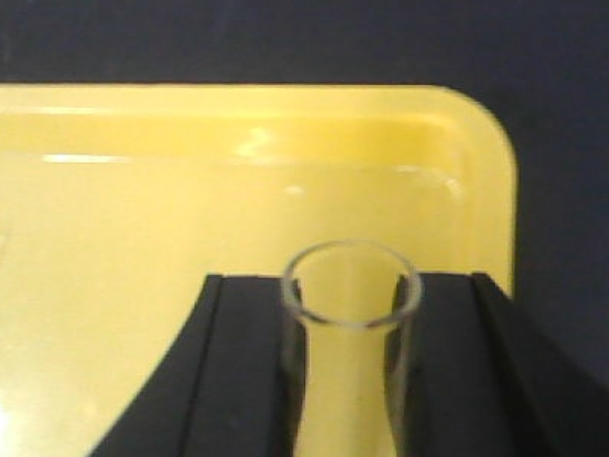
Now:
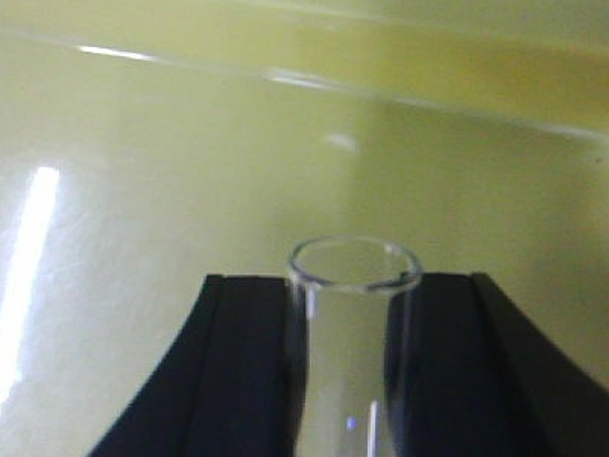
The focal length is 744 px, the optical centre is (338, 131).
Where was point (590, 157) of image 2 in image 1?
[416, 176]
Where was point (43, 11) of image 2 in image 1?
[127, 139]
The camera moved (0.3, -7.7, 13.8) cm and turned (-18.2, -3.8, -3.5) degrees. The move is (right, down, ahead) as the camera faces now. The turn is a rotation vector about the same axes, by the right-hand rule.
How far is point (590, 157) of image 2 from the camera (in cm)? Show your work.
In image 1: (416, 176)
Lens distortion: small
Corrected for the turn = (416, 176) rotated by (18.2, 3.8, 3.5) degrees = (474, -59)
Shift in y = -59 - 157 = -216 px
Pixels from centre = -59 - 131 = -190 px
Depth = (focal length · move down - pixels from centre · move ahead) / shift = (744 · (-7.7) - (-190) · 13.8) / (-216) = (-5728.8 - (-2622)) / (-216) = -3106.8 / (-216) = 14.4 cm
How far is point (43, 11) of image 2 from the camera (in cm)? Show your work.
In image 1: (127, 139)
Lens distortion: small
Corrected for the turn = (127, 139) rotated by (18.2, 3.8, 3.5) degrees = (178, -115)
Shift in x = 178 - 43 = 135 px
Pixels from centre = 178 - 338 = -160 px
Depth = (focal length · move right - pixels from centre · move ahead) / shift = (744 · 0.3 - (-160) · 13.8) / 135 = (223.2 - (-2208)) / 135 = 2431.2 / 135 = 18.0 cm
